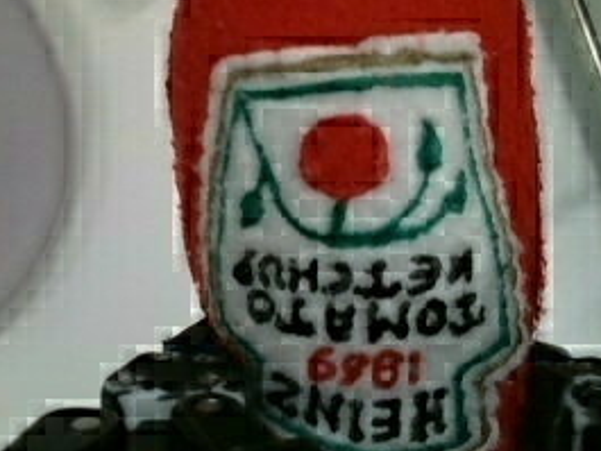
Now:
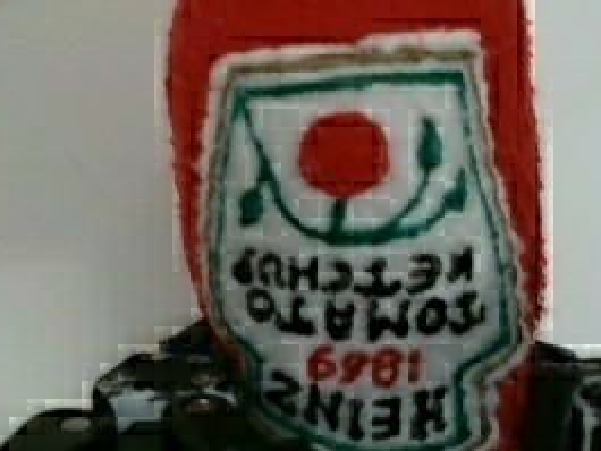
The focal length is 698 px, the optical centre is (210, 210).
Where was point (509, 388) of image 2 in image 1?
moved
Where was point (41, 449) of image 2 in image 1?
on the gripper
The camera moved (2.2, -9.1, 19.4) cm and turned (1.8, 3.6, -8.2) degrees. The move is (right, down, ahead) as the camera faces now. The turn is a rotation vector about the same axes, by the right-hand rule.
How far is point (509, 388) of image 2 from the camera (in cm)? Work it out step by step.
Match in image 1: it moved, so can't triangulate
Depth ≈ 16.6 cm
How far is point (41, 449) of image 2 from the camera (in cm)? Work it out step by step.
Match in image 1: it moves with the camera, so can't triangulate
Depth ≈ 9.8 cm
